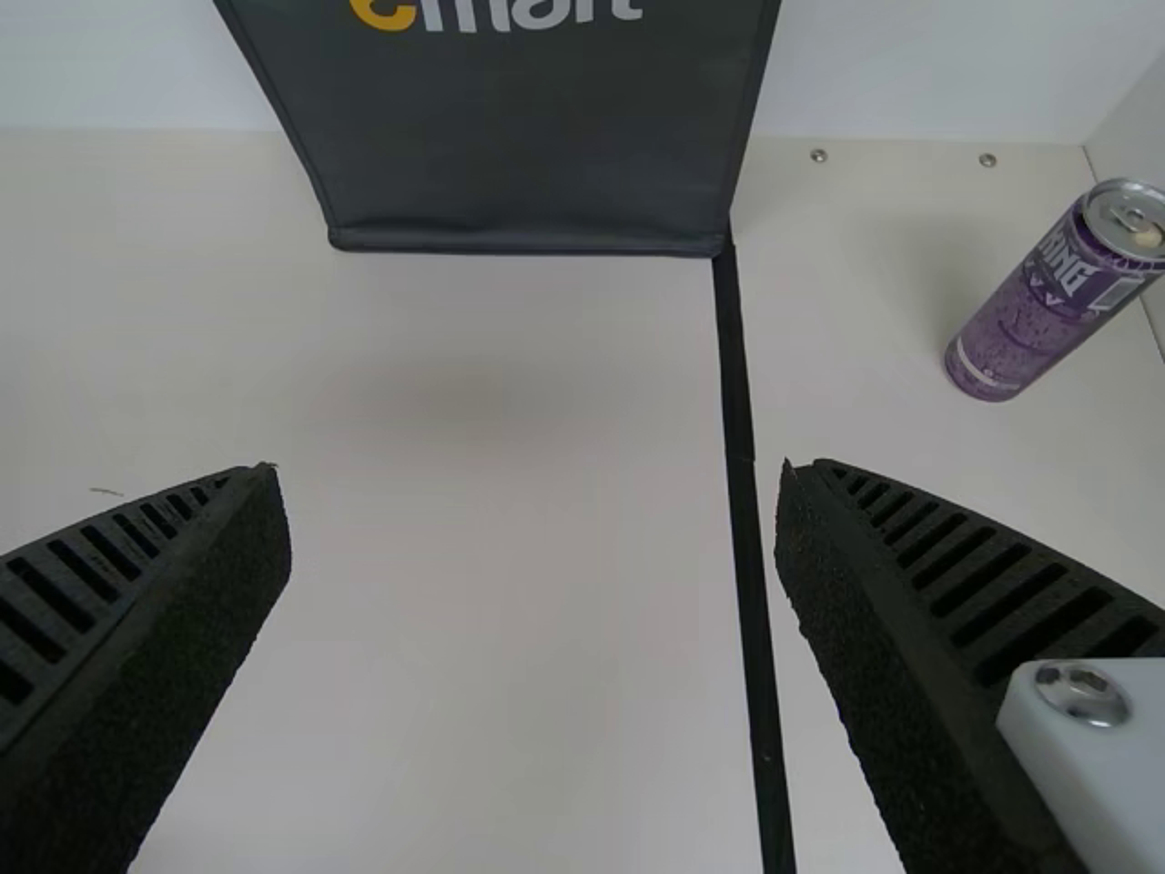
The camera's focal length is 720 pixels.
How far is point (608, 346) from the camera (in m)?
0.51
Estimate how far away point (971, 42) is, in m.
0.52
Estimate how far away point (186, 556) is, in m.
0.09
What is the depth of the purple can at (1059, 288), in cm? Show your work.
Actual size ≈ 5.8 cm
Edges: (1028, 252), (1096, 330)
Size in the image = √((1096 - 1028)² + (330 - 252)²) = 103 px
Distance from the camera = focal length × actual size / size in the image = 720 × 5.8 / 103 = 40.5 cm
